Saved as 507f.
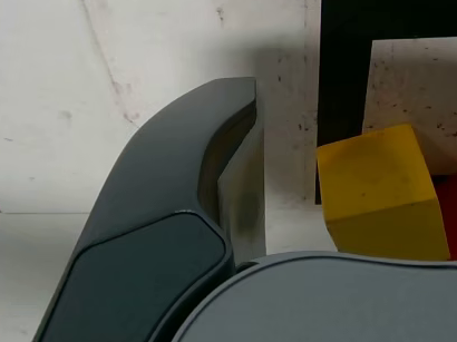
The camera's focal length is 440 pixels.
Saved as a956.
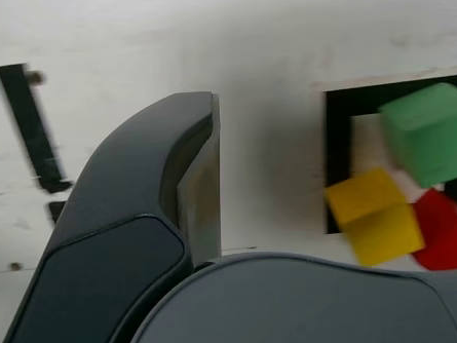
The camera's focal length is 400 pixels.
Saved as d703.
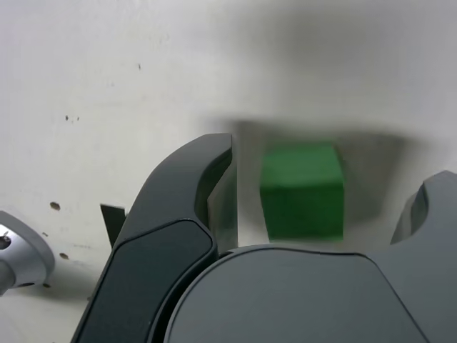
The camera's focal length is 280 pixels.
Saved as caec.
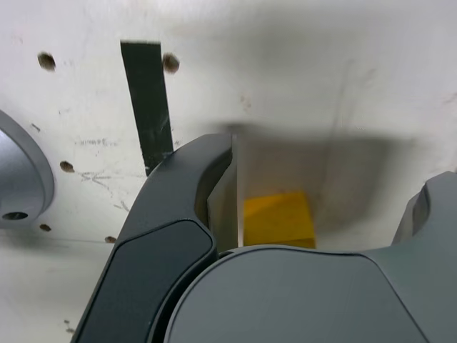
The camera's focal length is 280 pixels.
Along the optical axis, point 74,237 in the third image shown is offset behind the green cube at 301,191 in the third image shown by 12 cm.
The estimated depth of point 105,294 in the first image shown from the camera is 7 cm.
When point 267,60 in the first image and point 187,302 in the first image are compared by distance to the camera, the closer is point 187,302 in the first image.
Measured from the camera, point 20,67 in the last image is 14 cm away.
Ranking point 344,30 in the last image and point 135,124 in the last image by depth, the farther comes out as point 135,124 in the last image.
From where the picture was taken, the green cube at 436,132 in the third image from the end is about 22 cm away.
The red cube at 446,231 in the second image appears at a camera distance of 25 cm.
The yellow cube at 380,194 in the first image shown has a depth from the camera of 15 cm.
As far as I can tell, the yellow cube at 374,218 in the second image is 24 cm from the camera.
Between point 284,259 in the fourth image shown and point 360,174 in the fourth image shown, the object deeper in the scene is point 360,174 in the fourth image shown.
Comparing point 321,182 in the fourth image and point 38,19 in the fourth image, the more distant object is point 321,182 in the fourth image.
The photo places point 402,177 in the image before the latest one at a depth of 16 cm.
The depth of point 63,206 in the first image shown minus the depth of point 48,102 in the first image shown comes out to 5 cm.
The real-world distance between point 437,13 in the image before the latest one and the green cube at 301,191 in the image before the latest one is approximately 9 cm.
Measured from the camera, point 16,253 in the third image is 24 cm away.
